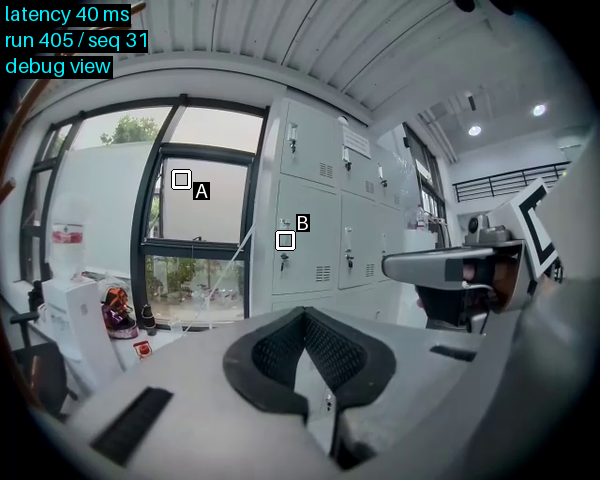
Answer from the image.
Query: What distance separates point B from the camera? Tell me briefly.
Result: Somewhere near 19.7 inches.
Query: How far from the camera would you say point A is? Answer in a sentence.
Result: Its depth is about 38.7 inches.
